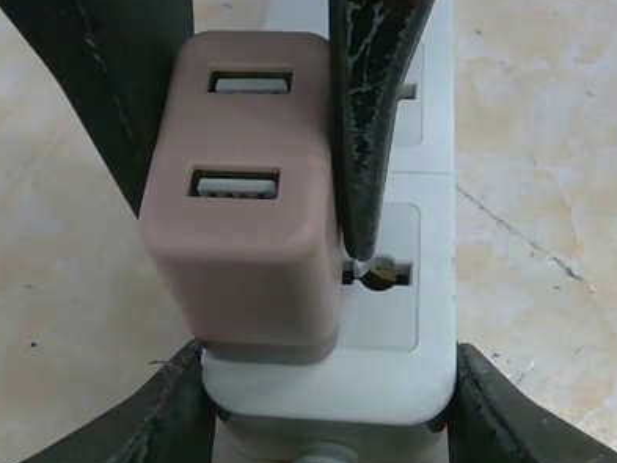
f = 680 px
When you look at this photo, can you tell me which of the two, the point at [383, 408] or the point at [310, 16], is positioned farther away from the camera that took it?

The point at [310, 16].

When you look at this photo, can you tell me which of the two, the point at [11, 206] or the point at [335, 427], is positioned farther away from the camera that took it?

The point at [11, 206].

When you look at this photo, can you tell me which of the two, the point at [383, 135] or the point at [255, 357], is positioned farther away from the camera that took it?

The point at [255, 357].

